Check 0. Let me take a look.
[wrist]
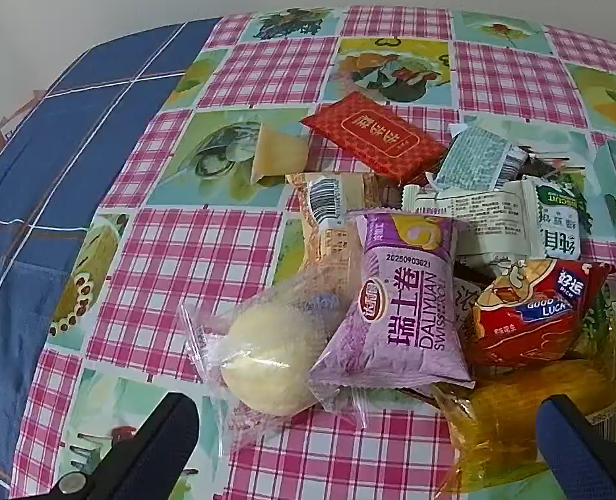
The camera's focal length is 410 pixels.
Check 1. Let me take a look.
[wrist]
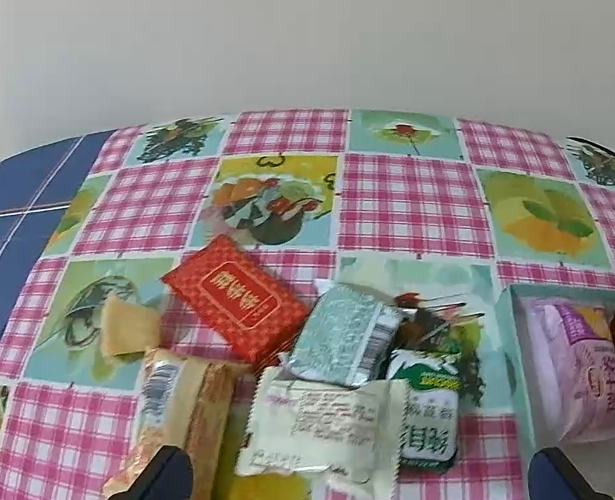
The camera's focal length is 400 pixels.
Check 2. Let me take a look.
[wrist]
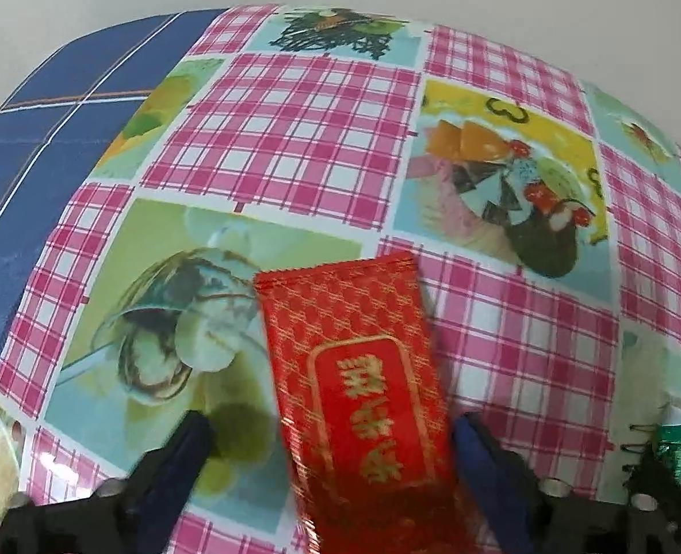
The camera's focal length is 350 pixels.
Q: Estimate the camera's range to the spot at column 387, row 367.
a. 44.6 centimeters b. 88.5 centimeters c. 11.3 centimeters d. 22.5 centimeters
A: c
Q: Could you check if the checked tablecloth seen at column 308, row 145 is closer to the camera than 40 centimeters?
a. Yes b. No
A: a
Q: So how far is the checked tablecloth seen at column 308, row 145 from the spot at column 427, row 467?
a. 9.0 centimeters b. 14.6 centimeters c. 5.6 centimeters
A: b
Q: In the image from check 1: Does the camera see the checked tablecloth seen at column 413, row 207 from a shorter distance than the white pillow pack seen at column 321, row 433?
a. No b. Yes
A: a
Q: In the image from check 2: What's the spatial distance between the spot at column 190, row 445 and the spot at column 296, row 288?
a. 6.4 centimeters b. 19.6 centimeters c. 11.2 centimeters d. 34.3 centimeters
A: a
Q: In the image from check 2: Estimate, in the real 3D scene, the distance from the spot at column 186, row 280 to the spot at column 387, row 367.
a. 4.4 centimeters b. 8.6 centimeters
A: b
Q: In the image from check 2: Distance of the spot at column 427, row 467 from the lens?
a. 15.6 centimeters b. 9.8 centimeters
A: b
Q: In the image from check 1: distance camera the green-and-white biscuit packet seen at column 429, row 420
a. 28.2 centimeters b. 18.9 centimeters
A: b
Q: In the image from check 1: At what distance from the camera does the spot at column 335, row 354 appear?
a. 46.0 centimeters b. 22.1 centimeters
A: b
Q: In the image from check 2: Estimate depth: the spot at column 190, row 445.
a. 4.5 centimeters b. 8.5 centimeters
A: b
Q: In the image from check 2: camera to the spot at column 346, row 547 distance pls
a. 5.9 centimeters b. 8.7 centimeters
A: b
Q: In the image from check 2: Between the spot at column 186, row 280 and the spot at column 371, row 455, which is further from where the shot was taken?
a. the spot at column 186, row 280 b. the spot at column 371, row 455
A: a
